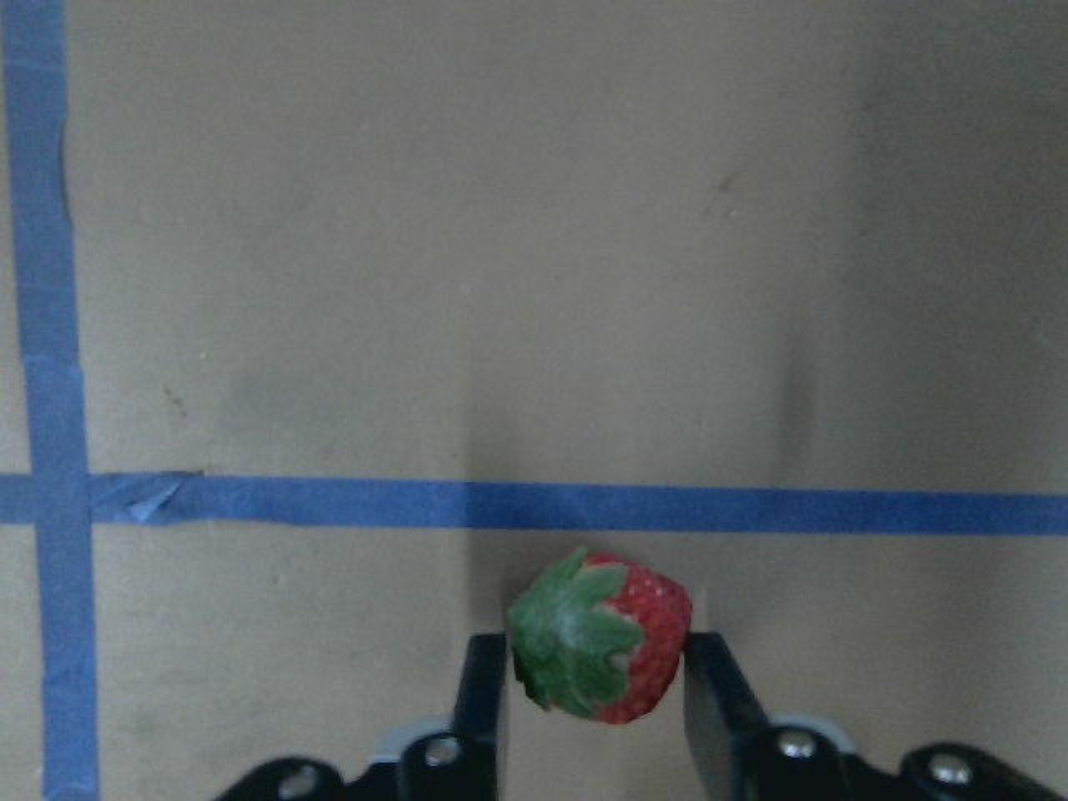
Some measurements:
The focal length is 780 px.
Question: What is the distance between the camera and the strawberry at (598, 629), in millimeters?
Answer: In camera coordinates, the strawberry at (598, 629) has a depth of 134 mm.

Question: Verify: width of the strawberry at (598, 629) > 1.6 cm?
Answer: yes

